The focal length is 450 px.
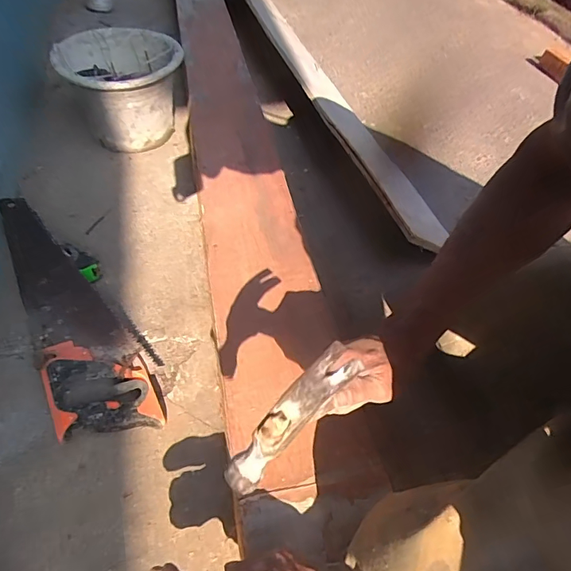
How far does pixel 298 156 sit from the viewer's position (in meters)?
0.954

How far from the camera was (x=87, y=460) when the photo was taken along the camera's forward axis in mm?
496

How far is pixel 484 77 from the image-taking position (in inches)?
51.90

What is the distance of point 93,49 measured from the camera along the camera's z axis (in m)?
0.887

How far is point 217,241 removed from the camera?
67.3 centimetres

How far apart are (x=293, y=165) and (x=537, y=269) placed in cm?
56.3

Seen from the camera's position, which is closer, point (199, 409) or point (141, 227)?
point (199, 409)

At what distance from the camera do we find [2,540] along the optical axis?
437 mm

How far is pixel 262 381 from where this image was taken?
52.1 centimetres

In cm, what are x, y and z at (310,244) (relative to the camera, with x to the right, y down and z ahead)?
(4.3, -7.0, 76.9)

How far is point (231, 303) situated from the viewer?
596 millimetres

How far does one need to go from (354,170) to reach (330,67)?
504mm

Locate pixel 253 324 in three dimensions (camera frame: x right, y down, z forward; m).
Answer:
(-0.042, 0.051, 0.586)

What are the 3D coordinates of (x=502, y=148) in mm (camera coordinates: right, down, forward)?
(505, -320, 1042)

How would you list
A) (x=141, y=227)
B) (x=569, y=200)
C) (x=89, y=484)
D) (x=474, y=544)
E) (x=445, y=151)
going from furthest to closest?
(x=445, y=151) > (x=141, y=227) > (x=89, y=484) > (x=569, y=200) > (x=474, y=544)

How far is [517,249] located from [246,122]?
2.521ft

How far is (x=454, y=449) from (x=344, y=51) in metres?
1.224

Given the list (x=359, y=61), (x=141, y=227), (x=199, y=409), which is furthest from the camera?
(x=359, y=61)

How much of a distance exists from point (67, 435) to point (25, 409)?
3.13 inches

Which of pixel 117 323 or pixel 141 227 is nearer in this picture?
pixel 117 323

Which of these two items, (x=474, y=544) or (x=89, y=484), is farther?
(x=89, y=484)

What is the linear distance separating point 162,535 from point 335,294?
0.389 meters

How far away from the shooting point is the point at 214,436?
538mm
